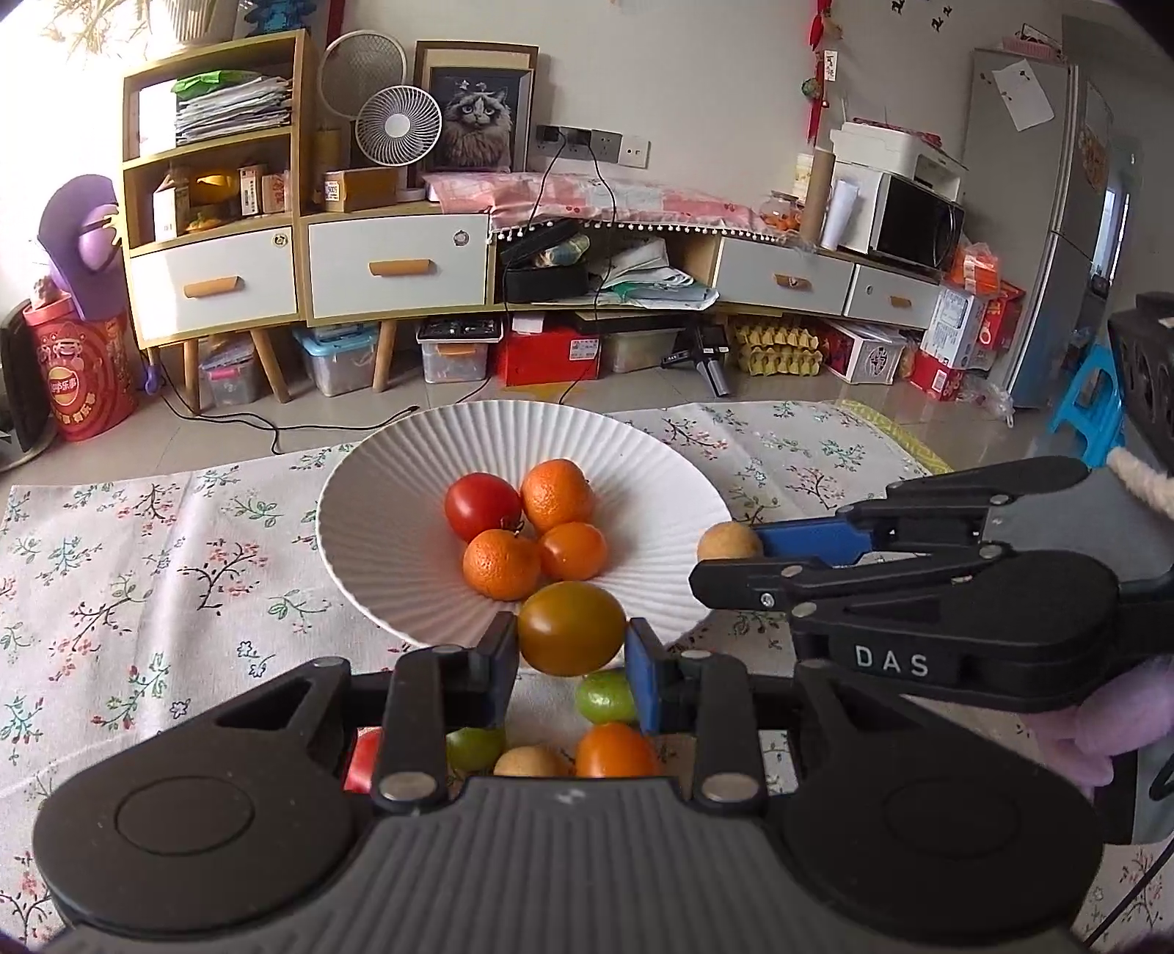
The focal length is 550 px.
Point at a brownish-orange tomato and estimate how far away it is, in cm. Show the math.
Location: (570, 628)
Opposite edges: (572, 581), (572, 676)
Span in the image = 676 - 581 = 95 px
Real span: about 2.6 cm
Distance = focal length * real span / span in the image = 550 * 2.6 / 95 = 15.1 cm
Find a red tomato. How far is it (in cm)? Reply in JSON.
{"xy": [481, 504], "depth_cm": 27.5}
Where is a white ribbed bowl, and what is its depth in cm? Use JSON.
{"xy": [397, 514], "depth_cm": 27.6}
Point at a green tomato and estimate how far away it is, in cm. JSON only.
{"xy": [603, 696], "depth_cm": 20.8}
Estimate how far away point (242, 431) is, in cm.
96.9
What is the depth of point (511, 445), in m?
0.337
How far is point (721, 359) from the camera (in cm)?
138.2
